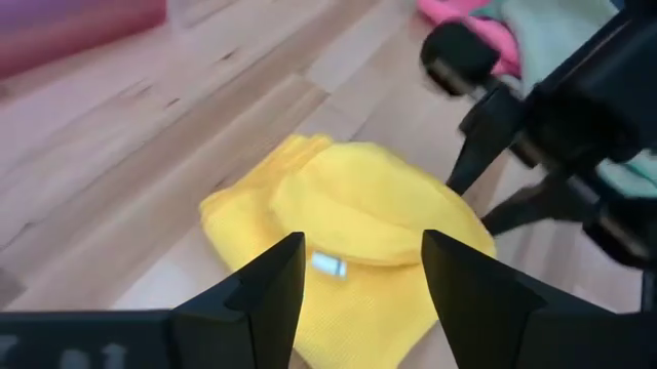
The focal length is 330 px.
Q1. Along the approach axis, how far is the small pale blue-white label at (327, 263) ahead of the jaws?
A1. 7.8 centimeters

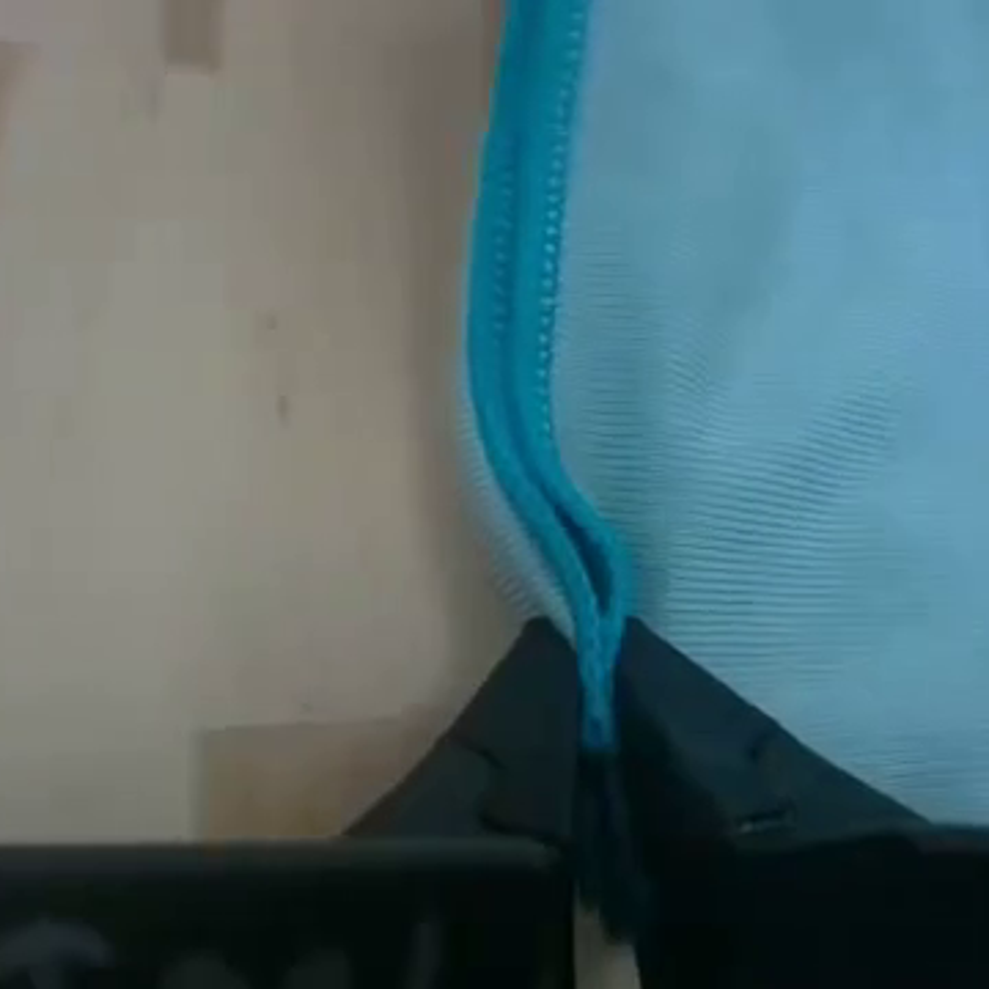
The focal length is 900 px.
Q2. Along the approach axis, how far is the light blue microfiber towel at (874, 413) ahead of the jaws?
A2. 4.2 centimeters

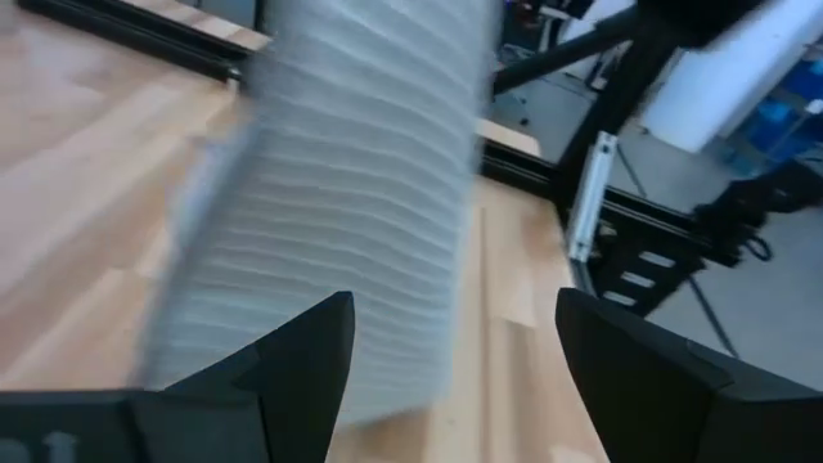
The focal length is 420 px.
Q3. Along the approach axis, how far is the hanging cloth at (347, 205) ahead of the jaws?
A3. 3.7 centimeters

